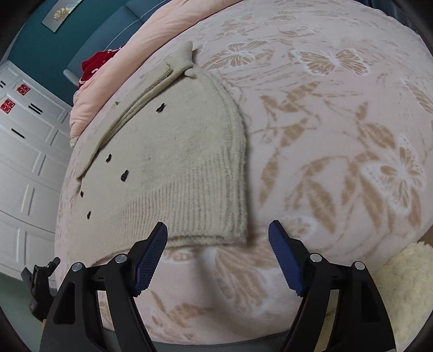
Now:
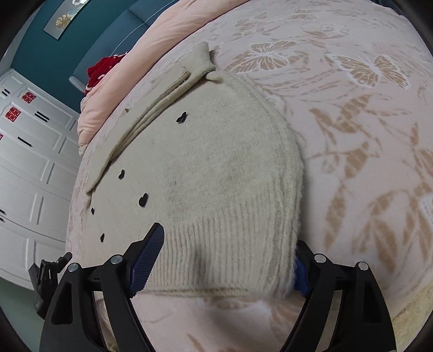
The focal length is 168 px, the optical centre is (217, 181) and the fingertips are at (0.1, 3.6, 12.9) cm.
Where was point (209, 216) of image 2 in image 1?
[171, 182]
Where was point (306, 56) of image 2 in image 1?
[271, 53]
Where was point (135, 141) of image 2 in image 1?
[122, 129]
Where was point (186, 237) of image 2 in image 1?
[153, 200]
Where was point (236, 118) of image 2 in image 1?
[200, 106]
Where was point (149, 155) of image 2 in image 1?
[132, 139]
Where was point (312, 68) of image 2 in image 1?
[272, 63]
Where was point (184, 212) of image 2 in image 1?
[154, 181]
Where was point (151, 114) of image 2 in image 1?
[137, 106]
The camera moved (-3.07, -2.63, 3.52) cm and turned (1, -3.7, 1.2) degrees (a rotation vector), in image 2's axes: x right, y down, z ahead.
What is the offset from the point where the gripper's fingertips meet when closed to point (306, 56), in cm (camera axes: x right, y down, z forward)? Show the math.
In image 1: (271, 53)
Lens distortion: too large to triangulate
Depth ≈ 16.1 cm
Right of the camera ≈ 12.5 cm
Down from the camera ≈ -17.7 cm
From the fingertips = (right, down, depth) - fingertips = (12.5, -17.7, 16.1) - (0.1, 3.6, 12.9) = (12.4, -21.3, 3.2) cm
Between the fingers? no
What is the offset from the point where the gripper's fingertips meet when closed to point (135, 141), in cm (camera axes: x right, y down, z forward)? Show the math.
In image 1: (122, 129)
Lens distortion: too large to triangulate
Depth ≈ 30.3 cm
Right of the camera ≈ -16.6 cm
Down from the camera ≈ -8.2 cm
From the fingertips = (right, down, depth) - fingertips = (-16.6, -8.2, 30.3) - (0.1, 3.6, 12.9) = (-16.7, -11.8, 17.4) cm
Between the fingers? no
